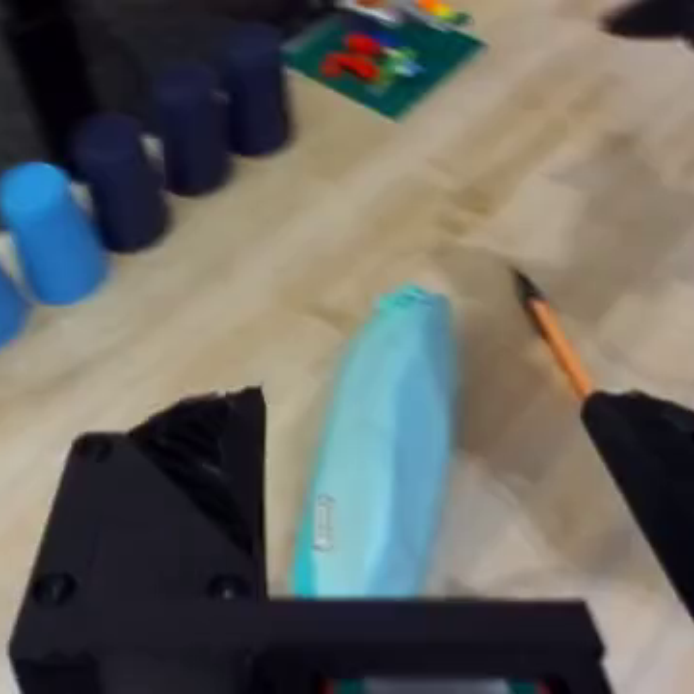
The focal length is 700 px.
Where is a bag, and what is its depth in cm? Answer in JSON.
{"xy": [382, 444], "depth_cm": 41.5}
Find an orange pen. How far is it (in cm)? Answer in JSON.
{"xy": [554, 338], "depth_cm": 55.1}
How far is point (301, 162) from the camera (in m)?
0.683
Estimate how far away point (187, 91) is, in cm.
58.9
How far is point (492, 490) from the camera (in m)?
0.493
